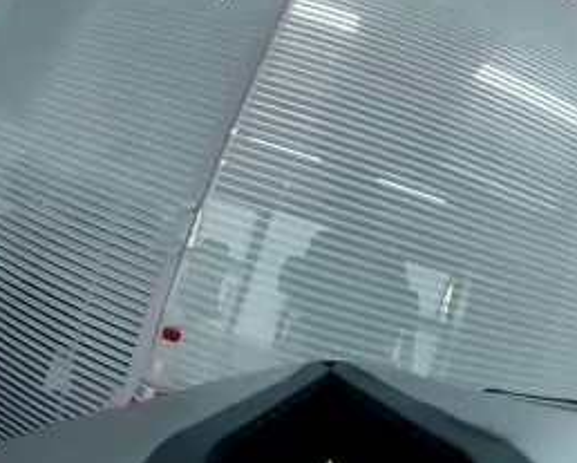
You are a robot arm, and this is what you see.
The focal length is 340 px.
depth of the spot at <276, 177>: 71.4 centimetres
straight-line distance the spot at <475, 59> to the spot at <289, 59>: 50.2 centimetres
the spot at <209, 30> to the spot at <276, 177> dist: 42.9 centimetres
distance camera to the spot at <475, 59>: 75.1 centimetres
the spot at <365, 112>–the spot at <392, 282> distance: 39.0 centimetres
